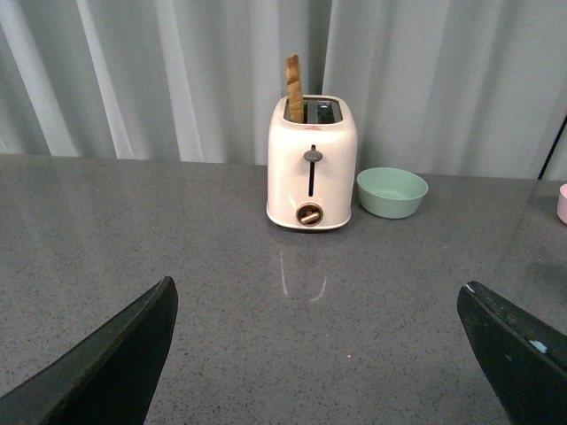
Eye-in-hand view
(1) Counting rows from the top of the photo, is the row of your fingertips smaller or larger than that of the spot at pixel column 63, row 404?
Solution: The row number is smaller for the fingertips.
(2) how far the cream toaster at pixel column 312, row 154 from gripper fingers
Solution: My estimate: 0.373 m.
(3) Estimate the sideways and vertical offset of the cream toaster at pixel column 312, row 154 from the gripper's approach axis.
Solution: It's 0.029 m to the right and 0.089 m down.
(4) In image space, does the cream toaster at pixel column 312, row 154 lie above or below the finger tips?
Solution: In the picture, the cream toaster at pixel column 312, row 154 is above the finger tips.
